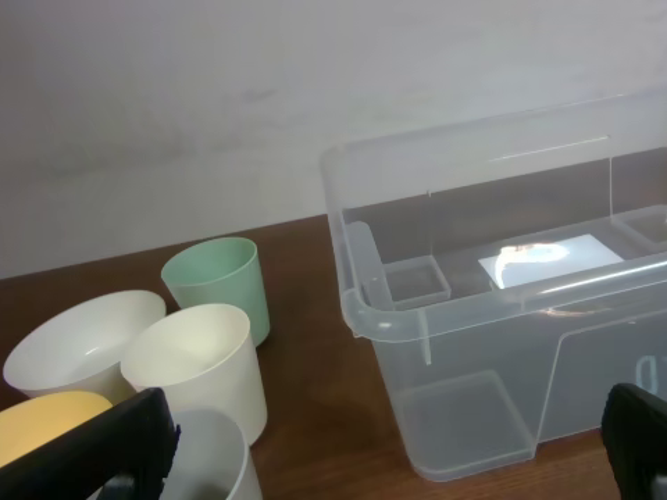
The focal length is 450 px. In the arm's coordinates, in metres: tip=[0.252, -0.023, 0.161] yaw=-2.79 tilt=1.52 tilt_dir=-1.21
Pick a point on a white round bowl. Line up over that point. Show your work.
White round bowl: pixel (66, 356)
Where the gripper would land: below the image
Gap right in the image ≈ -0.315 m
Gap up in the image ≈ 0.235 m
Image right, in the arm's axes = (cos(yaw), sin(yaw)) = (cos(-2.79), sin(-2.79)) = (-0.939, -0.344)
Image up, in the arm's axes = (-sin(yaw), cos(yaw)) = (0.344, -0.939)
Move = gap right × image right + gap up × image up = -0.315 × (-0.939, -0.344) + 0.235 × (0.344, -0.939) = (0.377, -0.112) m
Goal = tip + move = (0.252, -0.023) + (0.377, -0.112) = (0.629, -0.135) m
Distance to move = √(0.377² + (-0.112)²) = 0.393 m
Lined up before moving (within 0.02 m)? 0.393 ≥ 0.02, so no
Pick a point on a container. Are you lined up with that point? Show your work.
Container: pixel (575, 252)
Where the gripper would land: below the image
Gap right in the image ≈ 0.160 m
Gap up in the image ≈ 0.325 m
Image right, in the arm's axes = (cos(yaw), sin(yaw)) = (cos(-2.79), sin(-2.79)) = (-0.939, -0.344)
Image up, in the arm's axes = (-sin(yaw), cos(yaw)) = (0.344, -0.939)
Move = gap right × image right + gap up × image up = 0.160 × (-0.939, -0.344) + 0.325 × (0.344, -0.939) = (-0.038, -0.360) m
Goal = tip + move = (0.252, -0.023) + (-0.038, -0.360) = (0.214, -0.383) m
Distance to move = √((-0.038)² + (-0.360)²) = 0.362 m
Lined up (within 0.02 m)? 0.362 ≥ 0.02, so no
